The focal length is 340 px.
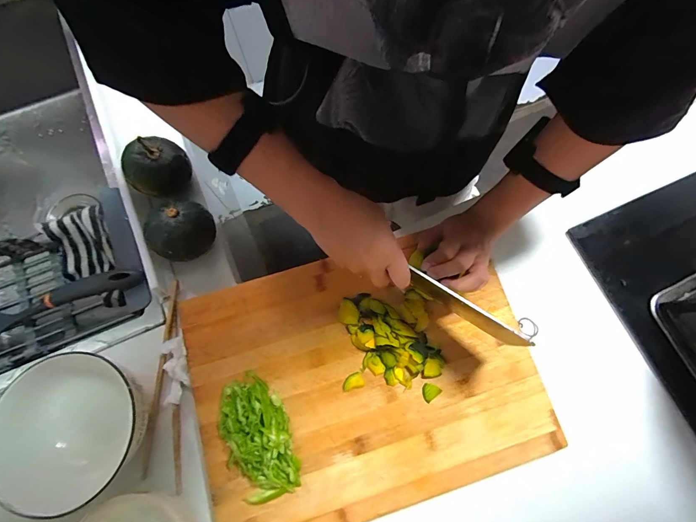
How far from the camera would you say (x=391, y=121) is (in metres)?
0.379

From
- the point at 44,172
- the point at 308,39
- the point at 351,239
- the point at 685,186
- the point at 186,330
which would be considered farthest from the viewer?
the point at 44,172

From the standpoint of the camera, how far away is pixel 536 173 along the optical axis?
1.211 feet

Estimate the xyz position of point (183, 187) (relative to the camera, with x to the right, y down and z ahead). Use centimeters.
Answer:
(-23.1, -10.3, 47.5)

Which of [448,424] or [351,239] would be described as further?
[448,424]

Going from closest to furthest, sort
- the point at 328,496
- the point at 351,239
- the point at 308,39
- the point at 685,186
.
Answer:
1. the point at 308,39
2. the point at 351,239
3. the point at 328,496
4. the point at 685,186

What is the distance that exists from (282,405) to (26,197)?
0.744 metres

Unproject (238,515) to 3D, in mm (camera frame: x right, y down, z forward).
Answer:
(-122, 283, 384)

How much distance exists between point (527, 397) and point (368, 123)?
0.384 meters

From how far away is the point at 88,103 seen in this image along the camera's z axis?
53.4 centimetres

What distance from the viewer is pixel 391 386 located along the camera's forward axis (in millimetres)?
424

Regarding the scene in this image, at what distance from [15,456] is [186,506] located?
6.94 inches

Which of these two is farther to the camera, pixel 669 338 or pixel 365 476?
pixel 669 338

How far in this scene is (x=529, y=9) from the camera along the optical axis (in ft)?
0.697

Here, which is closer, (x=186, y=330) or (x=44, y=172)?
(x=186, y=330)

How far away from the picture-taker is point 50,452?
36.1 cm

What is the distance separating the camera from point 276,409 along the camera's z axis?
1.333ft

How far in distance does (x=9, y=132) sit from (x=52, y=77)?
368 millimetres

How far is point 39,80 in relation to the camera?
934 mm

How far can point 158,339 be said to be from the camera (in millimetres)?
443

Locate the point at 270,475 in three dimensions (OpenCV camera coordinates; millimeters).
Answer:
(-86, 239, 383)

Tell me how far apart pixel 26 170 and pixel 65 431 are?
0.662 m

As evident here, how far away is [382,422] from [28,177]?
893 mm
